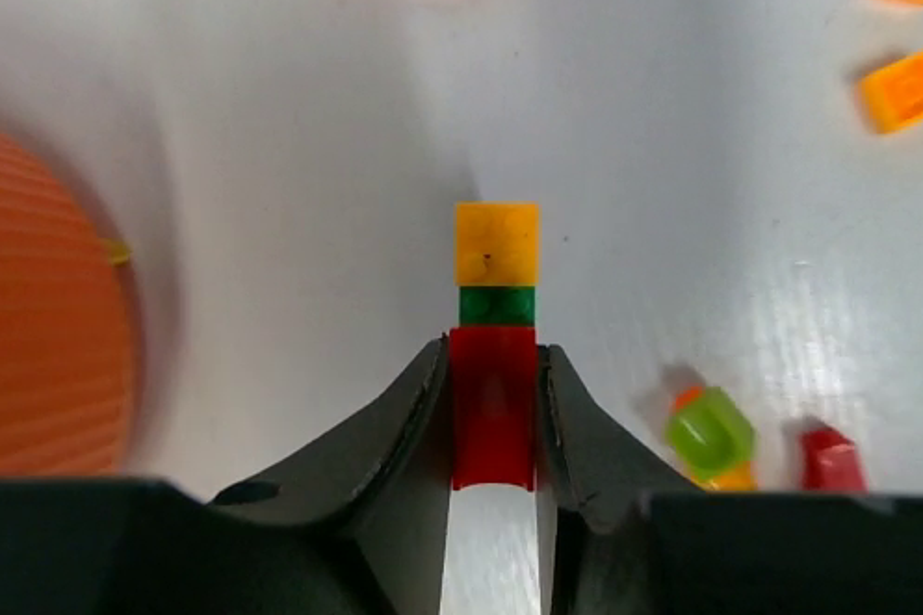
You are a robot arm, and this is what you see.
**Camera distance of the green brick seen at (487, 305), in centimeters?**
14.0

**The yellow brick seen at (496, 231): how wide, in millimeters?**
15

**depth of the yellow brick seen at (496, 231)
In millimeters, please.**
138

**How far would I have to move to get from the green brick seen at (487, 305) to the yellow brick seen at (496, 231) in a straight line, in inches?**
0.6

